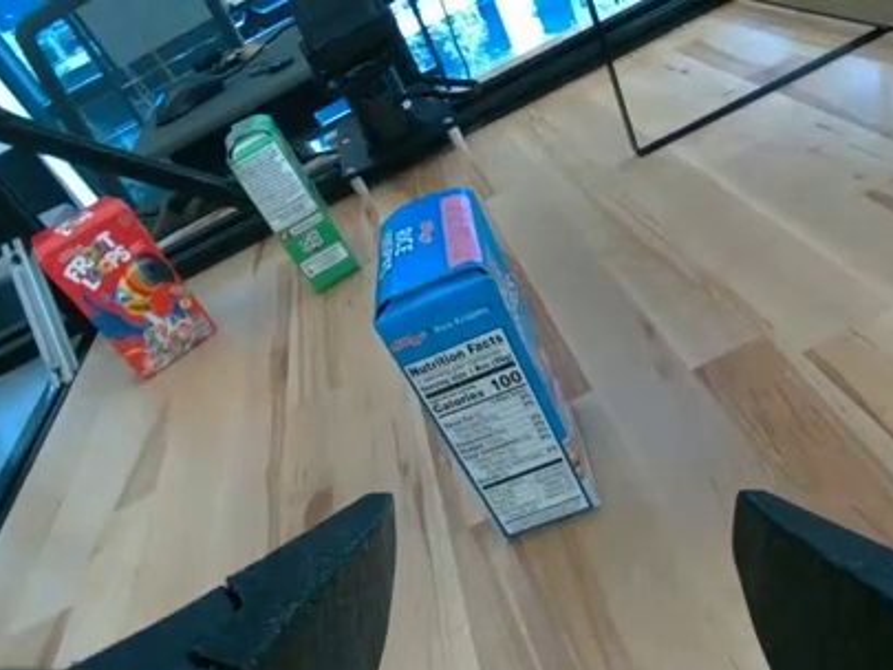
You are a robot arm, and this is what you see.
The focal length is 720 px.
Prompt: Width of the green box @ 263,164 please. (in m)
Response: About 0.043 m.

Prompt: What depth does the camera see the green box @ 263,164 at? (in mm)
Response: About 509 mm.

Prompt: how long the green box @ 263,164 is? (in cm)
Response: About 13.4 cm.

